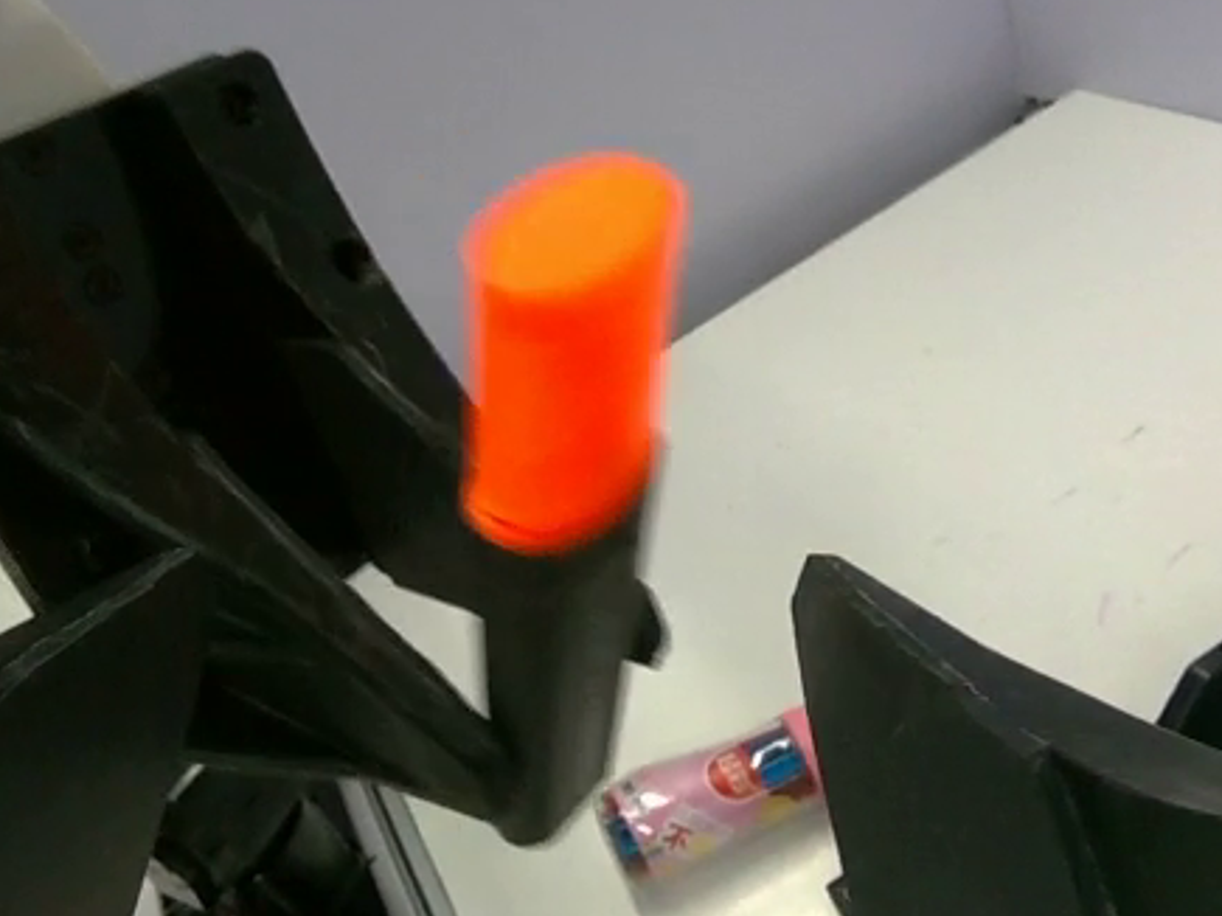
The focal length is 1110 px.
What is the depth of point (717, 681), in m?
0.567
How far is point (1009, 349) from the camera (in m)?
0.665
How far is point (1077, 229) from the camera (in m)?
0.724
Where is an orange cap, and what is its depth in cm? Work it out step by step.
Pixel: (574, 251)
Edge pixels: (472, 338), (661, 364)
Size in pixels = √((661 − 472)² + (364 − 338)²) = 191 px
Real size ≈ 2.0 cm
Depth = focal length × real size / size in pixels = 1110 × 2.0 / 191 = 11.6 cm
